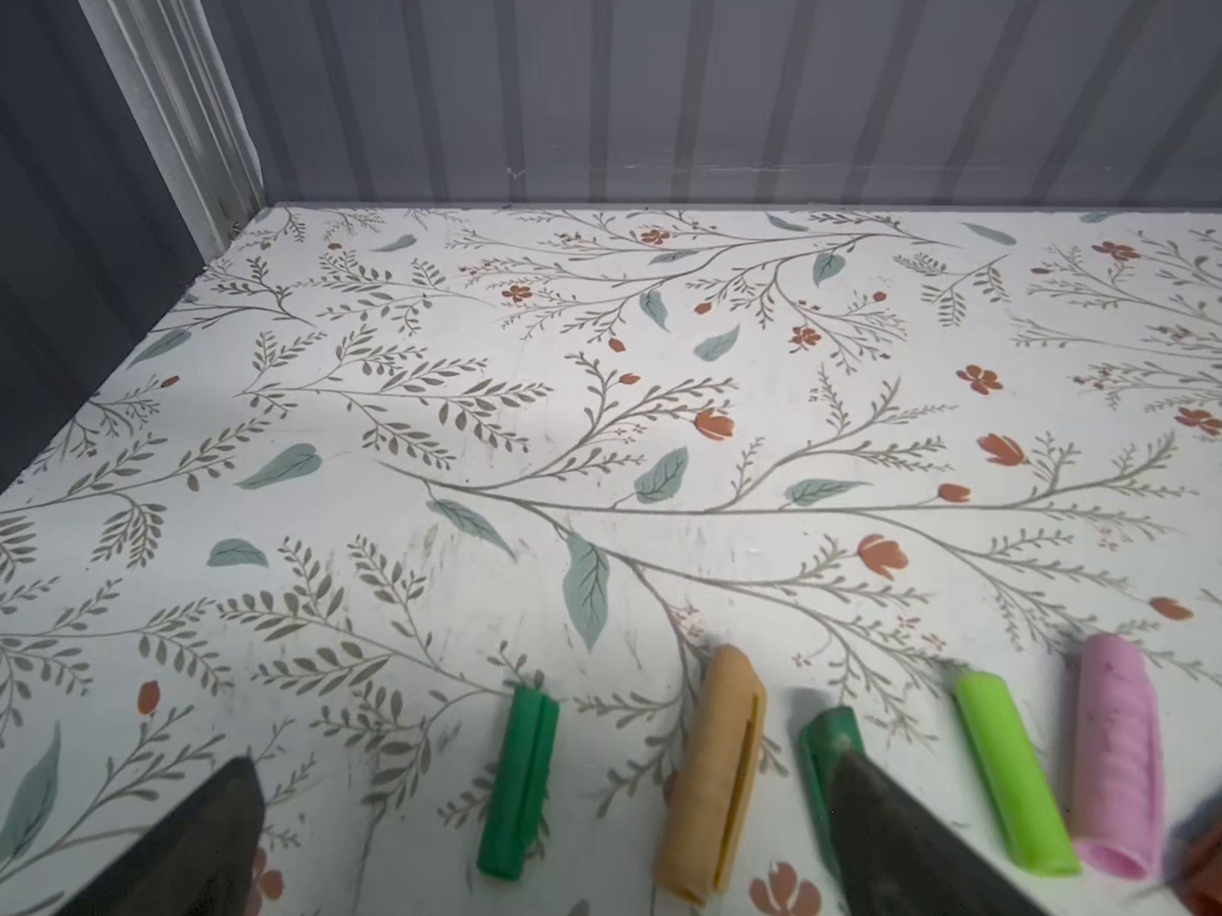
Guess how far the long pink cap located at x=1113, y=762 is from the lens. (Unit: cm) A rough figure will do.
14
Tell me how long the long pink cap located at x=1113, y=762 is, end to end. (Unit: cm) A rough figure will do.
6
